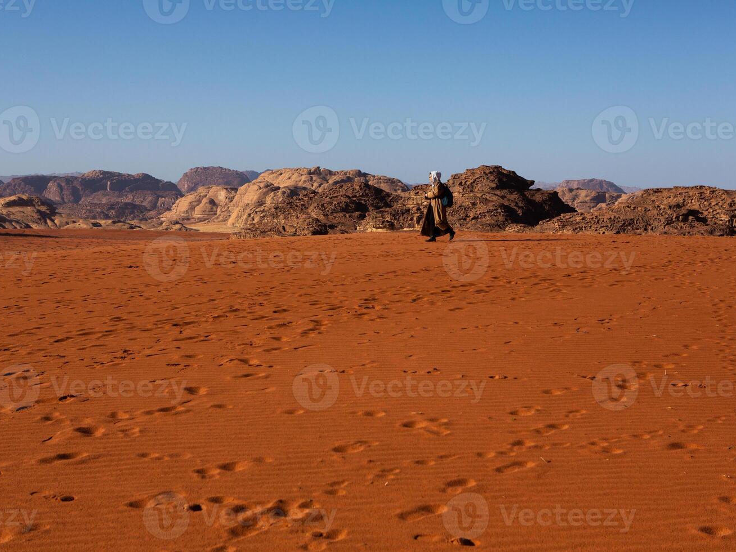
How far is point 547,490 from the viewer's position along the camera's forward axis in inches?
144

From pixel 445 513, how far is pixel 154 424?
253 centimetres

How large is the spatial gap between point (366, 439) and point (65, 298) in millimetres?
8409

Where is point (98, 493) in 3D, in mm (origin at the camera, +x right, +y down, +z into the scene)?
(-1651, 1329, 3634)

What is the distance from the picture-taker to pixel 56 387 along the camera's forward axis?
5.64 m

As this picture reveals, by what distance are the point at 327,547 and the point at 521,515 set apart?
1.12m

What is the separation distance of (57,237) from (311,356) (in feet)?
111

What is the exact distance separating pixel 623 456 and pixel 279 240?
63.8 ft

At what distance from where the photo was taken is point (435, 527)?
3.28 meters

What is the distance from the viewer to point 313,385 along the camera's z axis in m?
5.72

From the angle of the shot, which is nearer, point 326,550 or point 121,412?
point 326,550

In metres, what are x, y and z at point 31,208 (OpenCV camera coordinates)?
(-29.91, -5.97, 52.60)

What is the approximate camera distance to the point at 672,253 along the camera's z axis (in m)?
16.6

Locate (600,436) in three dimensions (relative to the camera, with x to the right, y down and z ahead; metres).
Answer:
(1.72, 1.19, 4.49)

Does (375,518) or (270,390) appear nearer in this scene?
(375,518)

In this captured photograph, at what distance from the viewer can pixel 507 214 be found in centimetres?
2573

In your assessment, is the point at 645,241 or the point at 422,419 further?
the point at 645,241

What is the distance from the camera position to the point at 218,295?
10.8 metres

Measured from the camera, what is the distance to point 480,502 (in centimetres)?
354

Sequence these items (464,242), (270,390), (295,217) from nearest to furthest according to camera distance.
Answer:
(270,390)
(464,242)
(295,217)

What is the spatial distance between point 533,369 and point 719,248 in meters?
14.9

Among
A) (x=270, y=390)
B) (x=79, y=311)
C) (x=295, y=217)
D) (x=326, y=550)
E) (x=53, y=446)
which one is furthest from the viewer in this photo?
(x=295, y=217)

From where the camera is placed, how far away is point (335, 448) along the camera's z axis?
432cm
